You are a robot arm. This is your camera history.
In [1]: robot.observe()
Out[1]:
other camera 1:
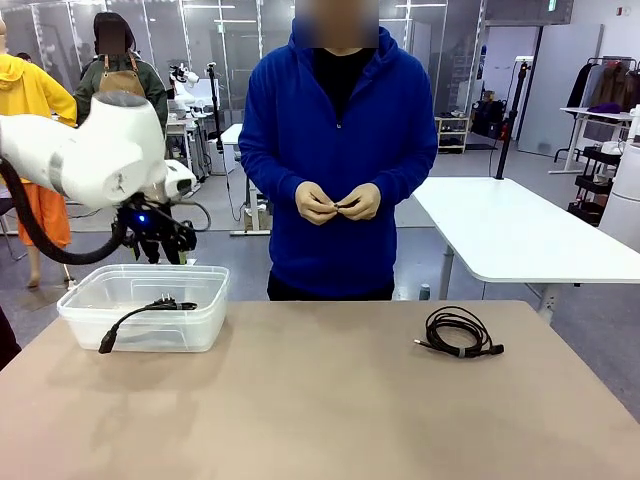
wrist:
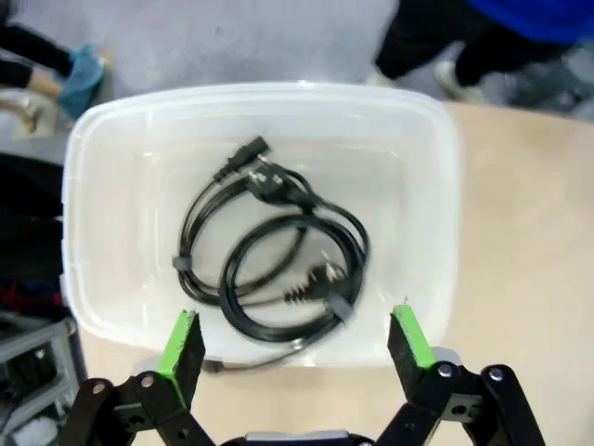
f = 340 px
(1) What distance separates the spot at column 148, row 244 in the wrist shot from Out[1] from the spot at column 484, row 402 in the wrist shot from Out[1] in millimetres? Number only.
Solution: 354
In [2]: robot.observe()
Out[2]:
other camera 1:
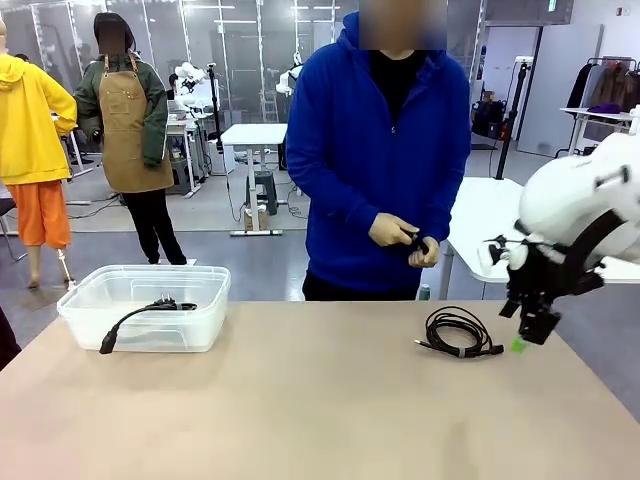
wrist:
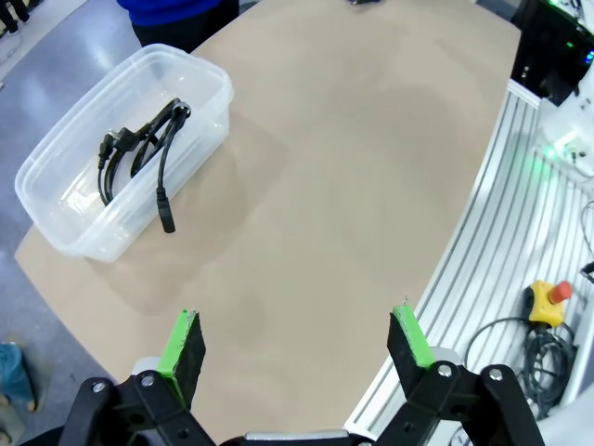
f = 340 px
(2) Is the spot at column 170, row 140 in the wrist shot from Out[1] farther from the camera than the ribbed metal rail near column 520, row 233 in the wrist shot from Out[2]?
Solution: No.
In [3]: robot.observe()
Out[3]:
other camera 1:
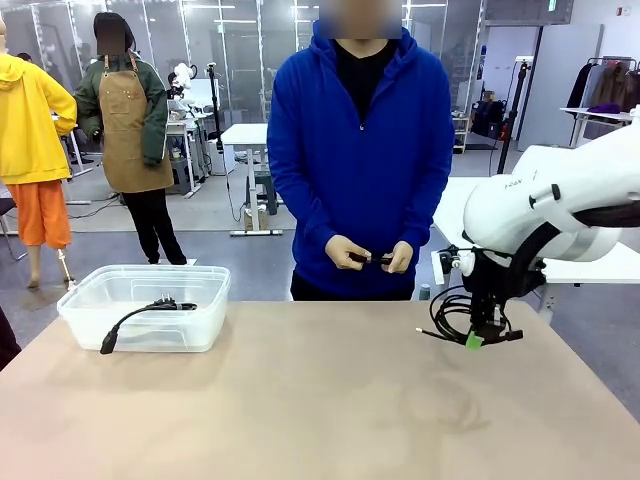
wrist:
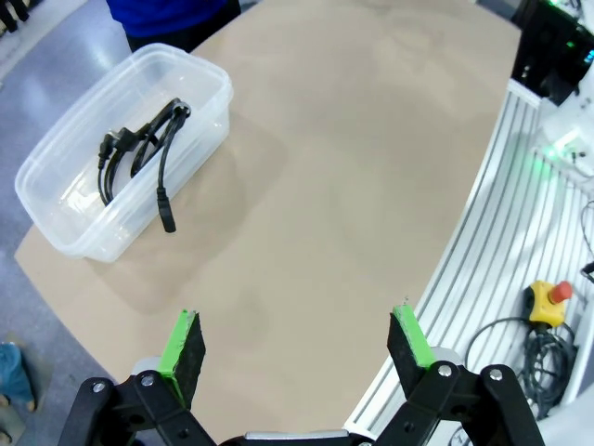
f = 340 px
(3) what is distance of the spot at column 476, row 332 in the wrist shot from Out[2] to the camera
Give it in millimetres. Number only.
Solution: 558
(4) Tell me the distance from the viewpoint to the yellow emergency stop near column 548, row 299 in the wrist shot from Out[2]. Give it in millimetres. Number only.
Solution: 510
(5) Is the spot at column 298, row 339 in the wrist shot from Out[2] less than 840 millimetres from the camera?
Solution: Yes.
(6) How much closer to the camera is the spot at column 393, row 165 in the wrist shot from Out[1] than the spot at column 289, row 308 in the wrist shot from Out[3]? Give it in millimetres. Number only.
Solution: 109
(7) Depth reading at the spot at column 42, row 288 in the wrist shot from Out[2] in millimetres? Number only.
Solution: 436
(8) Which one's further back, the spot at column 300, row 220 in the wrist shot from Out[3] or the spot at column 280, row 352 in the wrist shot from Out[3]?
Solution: spot at column 300, row 220 in the wrist shot from Out[3]
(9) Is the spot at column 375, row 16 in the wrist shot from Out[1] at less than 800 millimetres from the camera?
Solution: No.
